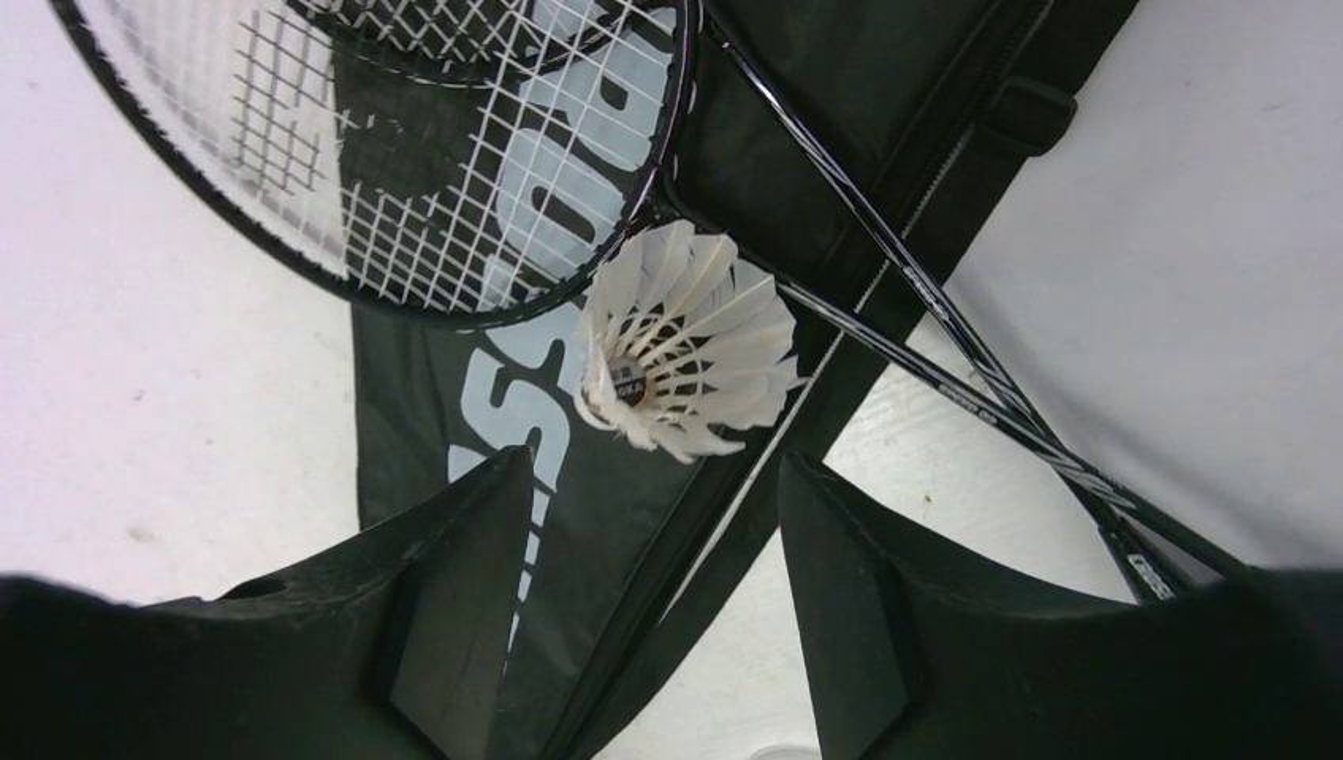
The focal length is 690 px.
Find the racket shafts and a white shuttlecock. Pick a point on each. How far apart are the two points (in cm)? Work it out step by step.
Racket shafts: at (965, 395), depth ≈ 20.0 cm
White shuttlecock: at (689, 344), depth ≈ 20.5 cm
Offset across the image ≈ 8.2 cm
Depth offset = 20.5 - 20.0 = 0.5 cm
Straight-line distance = sqrt(offset across the image^2 + depth offset^2) = sqrt(8.2^2 + 0.5^2) = 8.2 cm
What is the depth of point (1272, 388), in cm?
19.8
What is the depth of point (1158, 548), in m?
0.22
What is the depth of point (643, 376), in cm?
20.2
